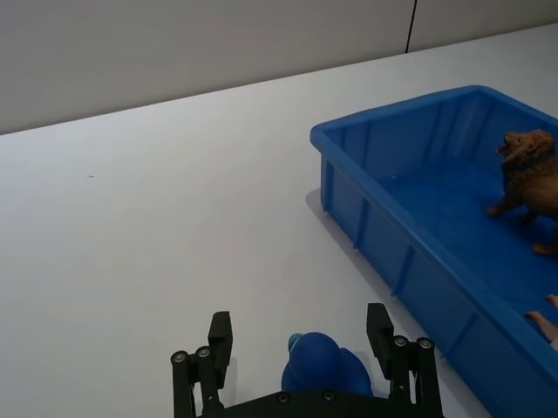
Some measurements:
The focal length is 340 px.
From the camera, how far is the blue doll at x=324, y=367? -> 14.2 centimeters
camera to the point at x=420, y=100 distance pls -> 27.5 centimeters
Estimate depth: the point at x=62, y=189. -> 30.6 centimeters
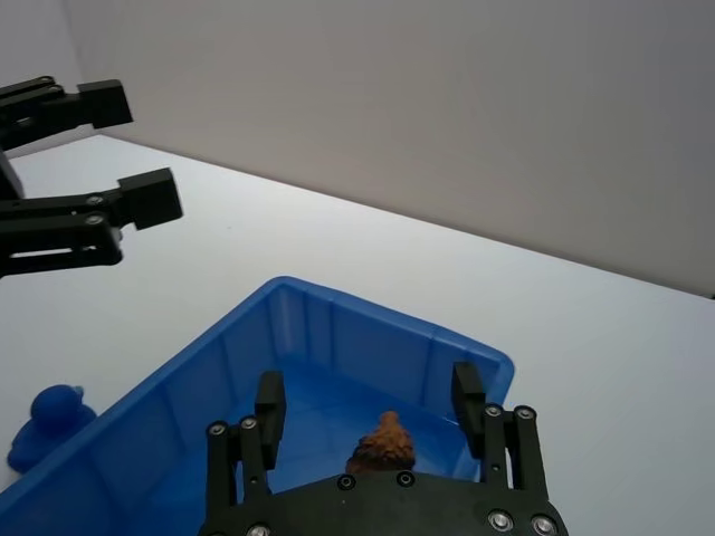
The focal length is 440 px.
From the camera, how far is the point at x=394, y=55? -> 47.0 centimeters
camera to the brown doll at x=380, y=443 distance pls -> 22.0 centimeters
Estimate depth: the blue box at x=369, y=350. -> 31.0 centimeters
